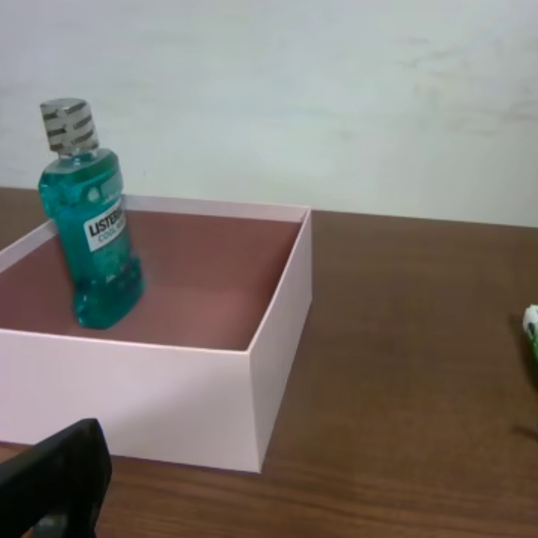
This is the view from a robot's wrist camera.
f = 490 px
the teal mouthwash bottle forward offset from the gripper tips along the approach axis - 26.2 centimetres.
the teal mouthwash bottle left-right offset from the jaws - 18.5 centimetres to the left.
